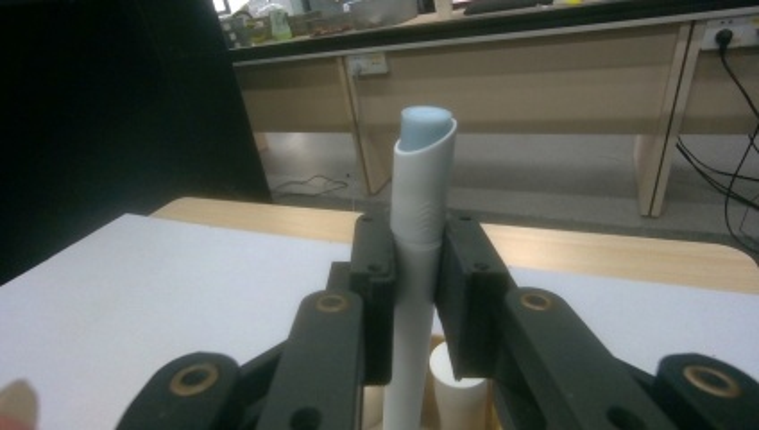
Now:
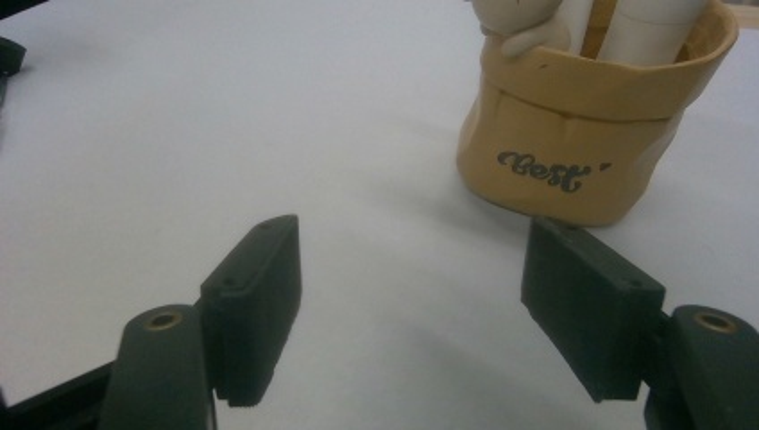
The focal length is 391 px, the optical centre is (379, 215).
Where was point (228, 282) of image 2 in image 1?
on the gripper
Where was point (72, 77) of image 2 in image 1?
[33, 372]
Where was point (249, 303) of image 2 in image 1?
on the gripper
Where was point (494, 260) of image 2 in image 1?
out of view
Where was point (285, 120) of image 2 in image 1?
hidden
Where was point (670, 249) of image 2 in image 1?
out of view
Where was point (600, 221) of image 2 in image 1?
out of view
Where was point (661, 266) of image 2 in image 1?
out of view
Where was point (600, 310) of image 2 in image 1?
on the gripper
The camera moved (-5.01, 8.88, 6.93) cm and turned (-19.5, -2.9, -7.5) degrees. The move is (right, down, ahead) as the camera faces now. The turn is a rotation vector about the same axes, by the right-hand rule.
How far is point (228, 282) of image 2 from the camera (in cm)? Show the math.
Same point in image 1: it moves with the camera, so can't triangulate
Depth by eye ≈ 6.9 cm
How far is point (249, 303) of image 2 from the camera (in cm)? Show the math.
Same point in image 1: it moves with the camera, so can't triangulate
Depth by eye ≈ 6.6 cm
